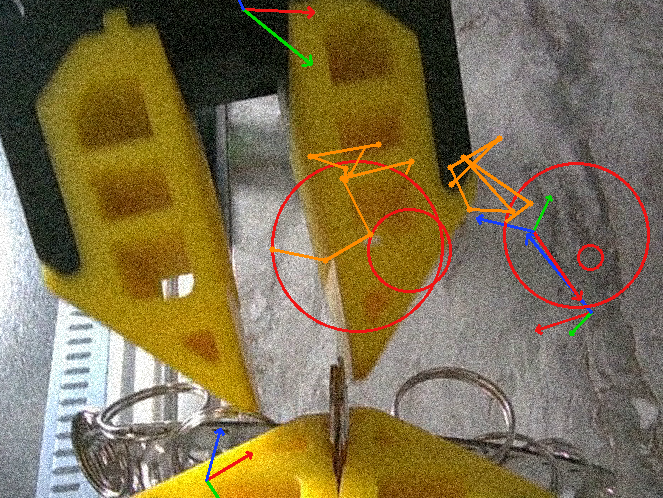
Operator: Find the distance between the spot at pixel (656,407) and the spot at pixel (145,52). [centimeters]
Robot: The segment joining the spot at pixel (656,407) and the spot at pixel (145,52) has a length of 44.4cm.
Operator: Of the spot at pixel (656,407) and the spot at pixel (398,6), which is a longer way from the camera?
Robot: Of the spot at pixel (656,407) and the spot at pixel (398,6), the one with the larger depth is the spot at pixel (656,407).
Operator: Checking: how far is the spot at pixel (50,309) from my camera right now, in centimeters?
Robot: Relative to the camera, the spot at pixel (50,309) sits at a depth of 41.7cm.
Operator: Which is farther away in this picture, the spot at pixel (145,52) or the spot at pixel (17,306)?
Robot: Between the spot at pixel (145,52) and the spot at pixel (17,306), the one lying at greater depth is the spot at pixel (17,306).
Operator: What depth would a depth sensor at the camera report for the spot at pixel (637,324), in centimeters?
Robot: The spot at pixel (637,324) sits 43.7cm from the camera.
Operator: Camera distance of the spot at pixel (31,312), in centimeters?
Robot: Looking through the camera, the spot at pixel (31,312) is about 41.4cm away.
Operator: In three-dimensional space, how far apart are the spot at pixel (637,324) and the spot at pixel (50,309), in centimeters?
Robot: A string stretched from the spot at pixel (637,324) to the spot at pixel (50,309) would measure 45.2cm.
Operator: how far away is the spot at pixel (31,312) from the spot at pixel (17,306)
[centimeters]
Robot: From the spot at pixel (17,306) to the spot at pixel (31,312) it is 1.3cm.
